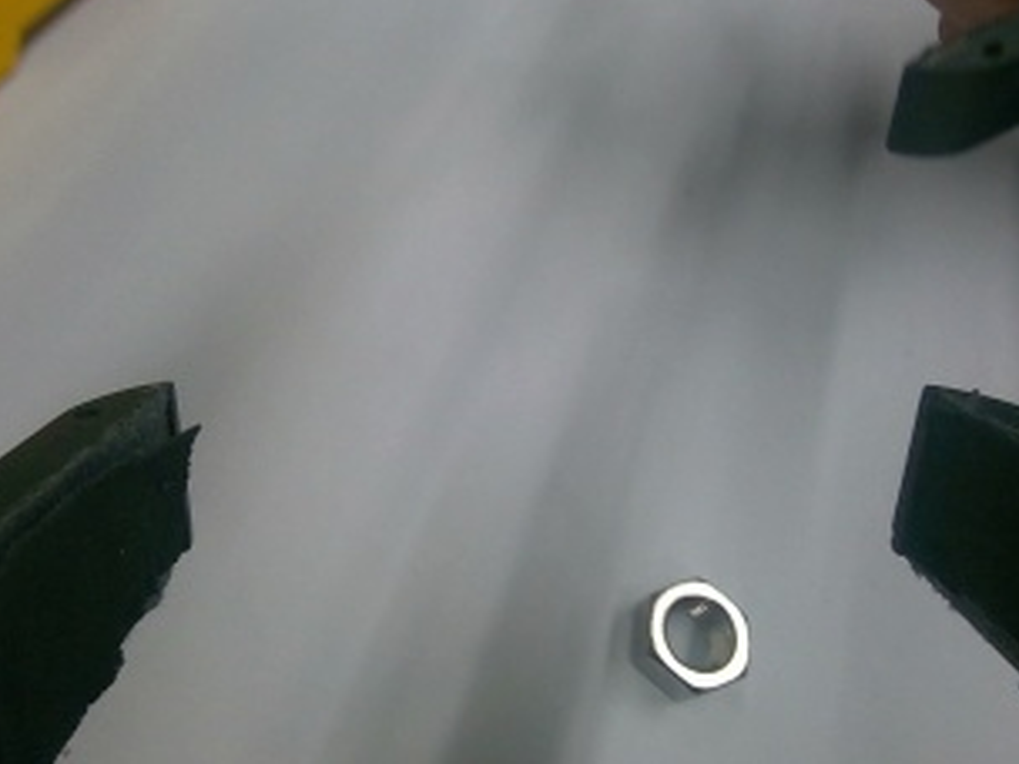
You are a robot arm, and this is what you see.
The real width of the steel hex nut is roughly 2.4cm.
